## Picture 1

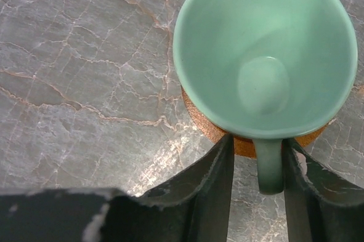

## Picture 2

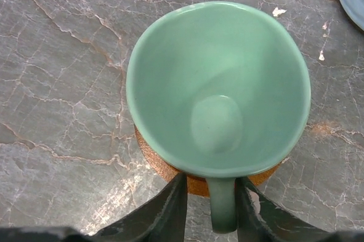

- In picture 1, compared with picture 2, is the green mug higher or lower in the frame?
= higher
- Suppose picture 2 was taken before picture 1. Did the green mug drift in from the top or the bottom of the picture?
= the bottom
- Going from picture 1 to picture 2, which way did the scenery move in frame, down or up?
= down
